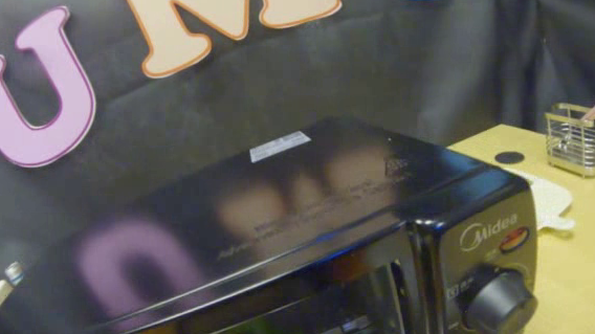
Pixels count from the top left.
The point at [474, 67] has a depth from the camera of 662 millimetres.
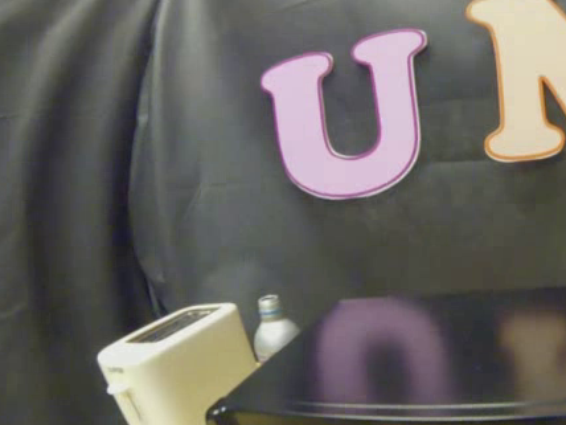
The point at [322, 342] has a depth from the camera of 302 millimetres.
